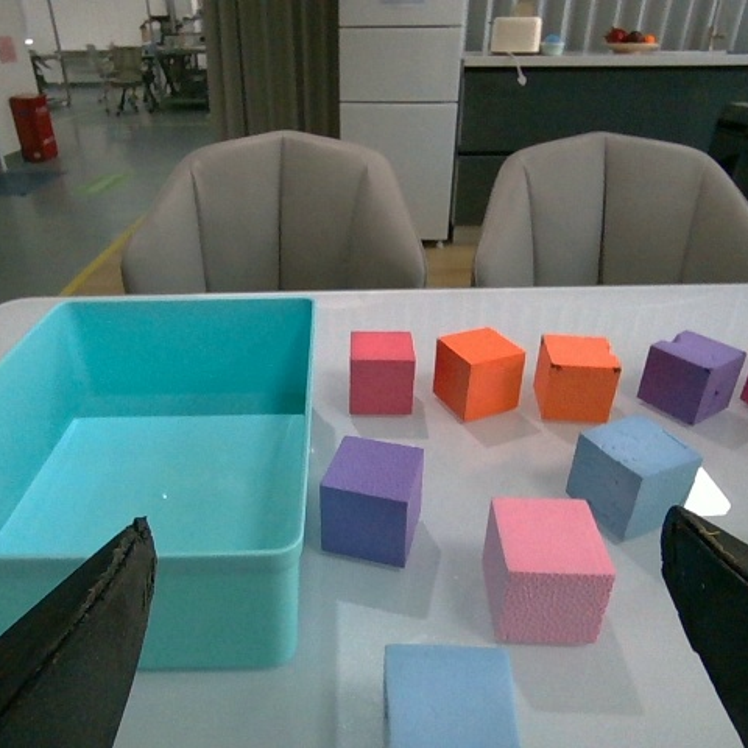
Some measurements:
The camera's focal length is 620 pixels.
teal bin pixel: <228, 610>
